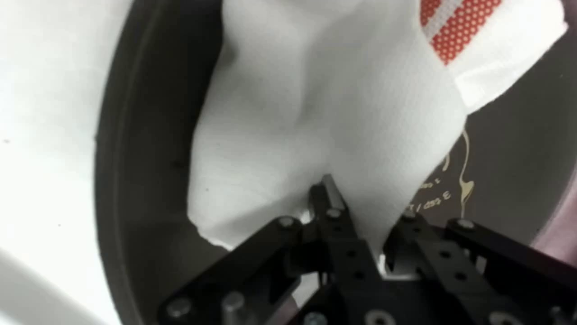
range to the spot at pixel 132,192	13cm
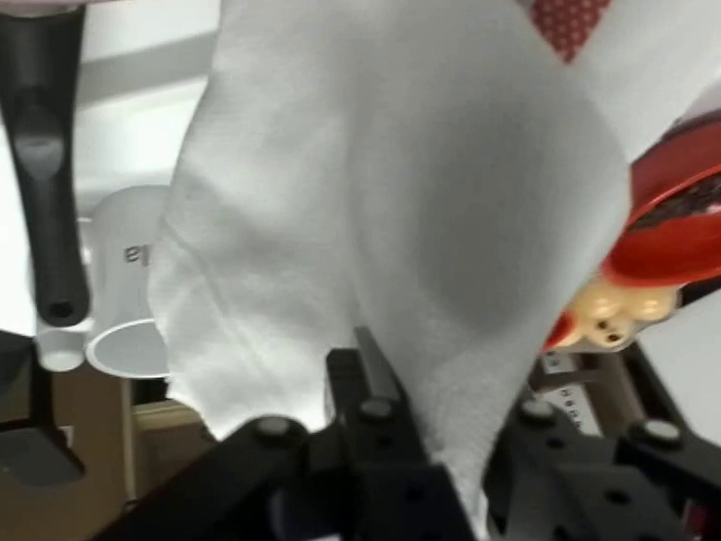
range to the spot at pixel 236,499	10cm
